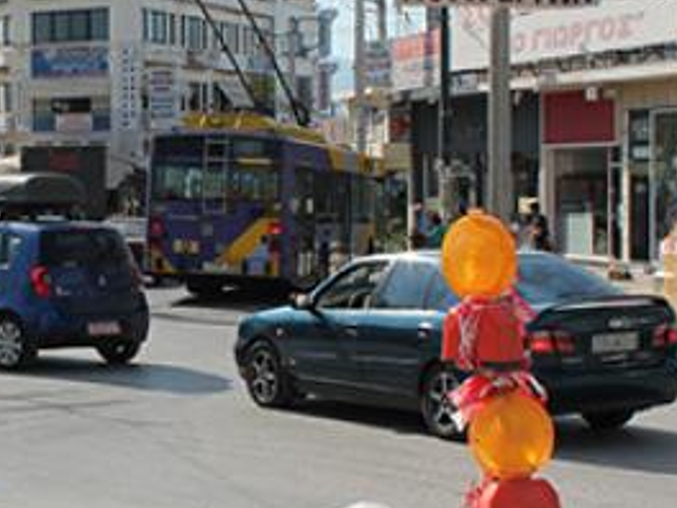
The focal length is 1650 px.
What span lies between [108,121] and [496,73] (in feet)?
236

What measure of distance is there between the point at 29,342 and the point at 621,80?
964 inches

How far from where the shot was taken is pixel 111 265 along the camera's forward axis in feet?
60.9

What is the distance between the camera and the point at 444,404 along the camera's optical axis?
13109mm

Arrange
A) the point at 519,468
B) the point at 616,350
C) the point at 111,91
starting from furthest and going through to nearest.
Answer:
the point at 111,91 → the point at 616,350 → the point at 519,468

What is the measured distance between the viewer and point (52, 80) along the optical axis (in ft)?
250

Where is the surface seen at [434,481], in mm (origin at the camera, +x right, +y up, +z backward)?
(647, -1538, -11293)

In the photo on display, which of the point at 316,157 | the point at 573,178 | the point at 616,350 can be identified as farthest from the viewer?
the point at 573,178

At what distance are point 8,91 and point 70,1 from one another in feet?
18.4

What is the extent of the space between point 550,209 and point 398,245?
4.08 metres

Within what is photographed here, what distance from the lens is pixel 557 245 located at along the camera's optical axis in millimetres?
43462

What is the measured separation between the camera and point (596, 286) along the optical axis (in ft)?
43.9

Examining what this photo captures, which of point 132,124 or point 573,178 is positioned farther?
point 132,124

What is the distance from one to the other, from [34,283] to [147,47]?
59.2 metres

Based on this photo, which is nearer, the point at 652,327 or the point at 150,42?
the point at 652,327

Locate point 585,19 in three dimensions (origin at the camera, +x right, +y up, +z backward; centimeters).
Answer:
(593, 565, -4038)

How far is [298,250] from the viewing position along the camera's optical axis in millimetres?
29453

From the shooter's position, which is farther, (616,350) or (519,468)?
(616,350)

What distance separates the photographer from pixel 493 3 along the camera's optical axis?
5.13 metres

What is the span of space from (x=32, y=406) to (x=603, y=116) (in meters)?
28.2

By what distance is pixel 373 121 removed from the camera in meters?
65.6

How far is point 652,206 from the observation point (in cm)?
3917

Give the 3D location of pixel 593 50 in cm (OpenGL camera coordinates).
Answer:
(608, 488, -4020)
